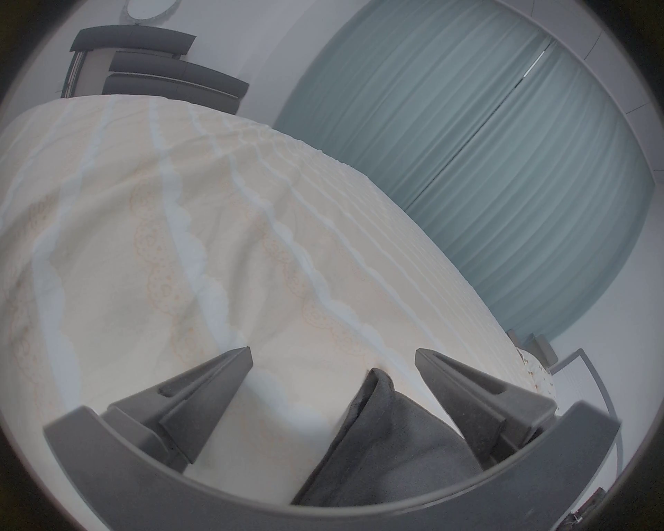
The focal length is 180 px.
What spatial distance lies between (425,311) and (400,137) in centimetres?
139.2

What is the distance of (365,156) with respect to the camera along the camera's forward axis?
1275mm

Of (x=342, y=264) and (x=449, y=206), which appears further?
(x=449, y=206)

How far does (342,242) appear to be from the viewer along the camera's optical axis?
199mm

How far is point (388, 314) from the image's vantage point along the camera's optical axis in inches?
6.21

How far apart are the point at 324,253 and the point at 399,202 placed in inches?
50.85

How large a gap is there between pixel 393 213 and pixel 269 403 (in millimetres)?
663

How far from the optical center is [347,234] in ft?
0.73

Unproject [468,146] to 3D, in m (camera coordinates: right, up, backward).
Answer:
(0.929, 0.805, -0.889)

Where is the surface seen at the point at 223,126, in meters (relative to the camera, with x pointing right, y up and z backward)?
(-0.187, 0.242, -0.235)

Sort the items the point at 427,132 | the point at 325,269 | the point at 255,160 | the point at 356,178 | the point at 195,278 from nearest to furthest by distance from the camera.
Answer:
the point at 195,278 < the point at 325,269 < the point at 255,160 < the point at 356,178 < the point at 427,132

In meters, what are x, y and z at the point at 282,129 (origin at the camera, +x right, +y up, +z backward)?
(-0.518, 1.424, -1.581)

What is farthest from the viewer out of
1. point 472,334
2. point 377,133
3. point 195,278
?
point 377,133

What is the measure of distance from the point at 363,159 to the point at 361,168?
8.1 centimetres

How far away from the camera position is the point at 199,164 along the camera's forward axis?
5.16 inches

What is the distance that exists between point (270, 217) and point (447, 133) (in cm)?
145.0

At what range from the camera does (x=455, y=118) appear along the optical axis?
85.9 cm

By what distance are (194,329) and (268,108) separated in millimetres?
2197

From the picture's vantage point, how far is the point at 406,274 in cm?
25.7

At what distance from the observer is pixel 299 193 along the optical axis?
8.68 inches

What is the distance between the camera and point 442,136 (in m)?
0.95

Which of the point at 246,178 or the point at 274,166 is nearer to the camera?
the point at 246,178

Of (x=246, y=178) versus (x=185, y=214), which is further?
(x=246, y=178)
